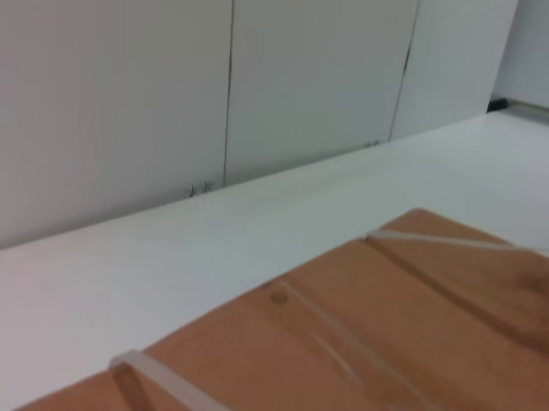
How far away from the viewer does the spot at pixel (98, 144) sit? Answer in cm. Round it. Say it as you would aloud. Answer: sixty-four centimetres
How far away from the viewer does the spot at pixel (125, 178) sit? Answer in cm. Round it. Say it as you would aloud. Answer: sixty-nine centimetres
How far away from the viewer does the spot at pixel (202, 240) sit? Answer in cm. Round it. Say it as you would aloud. Answer: sixty-five centimetres
How far away from the viewer does the spot at pixel (218, 49) sit? Answer in cm. Round it. Say it as you would aloud. Answer: seventy centimetres
How far away from the viewer does the spot at pixel (63, 227) sit? Answer in cm. Round it. Say it as you would aloud. Answer: sixty-six centimetres
How far away from the viewer does the spot at pixel (67, 372) sit? Answer in cm. Round it. Say it as you would aloud. Answer: forty-four centimetres
Estimate the distance that separates the spot at pixel (407, 110) and the spot at pixel (218, 49). Answer in cm. Round it. Say it as you would aloud. Answer: forty-seven centimetres
Tell me the distance from the camera to the spot at pixel (407, 110). Answer in cm. Round it. Say it as you would aloud. Answer: one hundred two centimetres
